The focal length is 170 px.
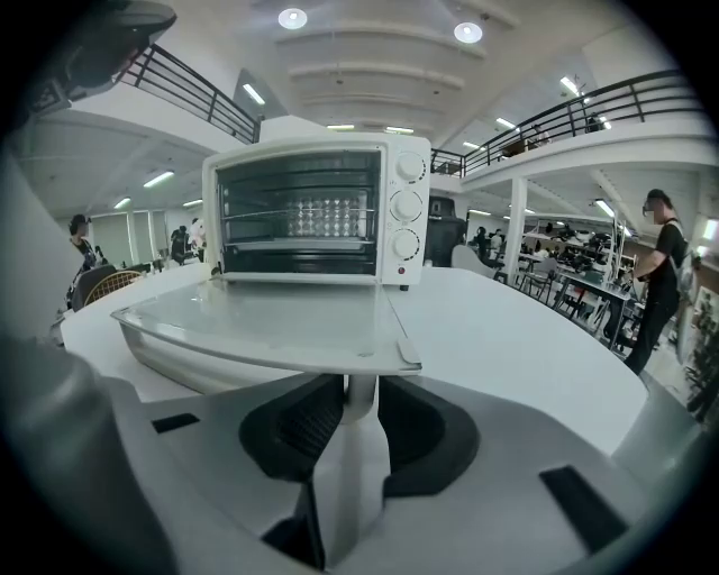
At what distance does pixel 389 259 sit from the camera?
0.286 meters

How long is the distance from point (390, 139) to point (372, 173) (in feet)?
0.207

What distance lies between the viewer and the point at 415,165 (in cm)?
22.6

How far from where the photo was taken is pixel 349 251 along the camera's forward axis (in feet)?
0.991

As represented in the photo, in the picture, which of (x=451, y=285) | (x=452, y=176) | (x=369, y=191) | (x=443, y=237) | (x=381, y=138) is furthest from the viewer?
(x=452, y=176)

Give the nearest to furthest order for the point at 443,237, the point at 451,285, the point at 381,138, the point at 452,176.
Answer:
the point at 381,138
the point at 451,285
the point at 443,237
the point at 452,176

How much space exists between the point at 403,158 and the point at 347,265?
203 mm

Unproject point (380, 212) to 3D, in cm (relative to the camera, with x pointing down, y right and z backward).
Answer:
(-12.1, 3.3, -26.1)

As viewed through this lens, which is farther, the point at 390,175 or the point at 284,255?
the point at 284,255

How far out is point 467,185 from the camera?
13.126ft

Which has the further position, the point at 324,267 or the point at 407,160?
the point at 324,267

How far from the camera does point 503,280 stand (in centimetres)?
113.8

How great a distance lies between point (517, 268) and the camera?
9.558 feet

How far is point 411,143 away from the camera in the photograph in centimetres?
21.4

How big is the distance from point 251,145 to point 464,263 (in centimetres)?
145.0

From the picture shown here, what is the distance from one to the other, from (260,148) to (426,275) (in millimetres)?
500

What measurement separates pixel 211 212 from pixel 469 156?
668.2 centimetres

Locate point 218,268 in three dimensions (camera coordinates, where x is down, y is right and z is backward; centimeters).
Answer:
(-3.8, -29.7, -29.5)

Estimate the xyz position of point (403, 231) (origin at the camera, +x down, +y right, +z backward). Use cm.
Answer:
(-9.1, 7.3, -26.8)

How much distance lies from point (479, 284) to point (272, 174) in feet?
1.779

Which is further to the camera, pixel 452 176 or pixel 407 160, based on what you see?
pixel 452 176

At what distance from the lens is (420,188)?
241mm

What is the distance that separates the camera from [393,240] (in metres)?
0.274
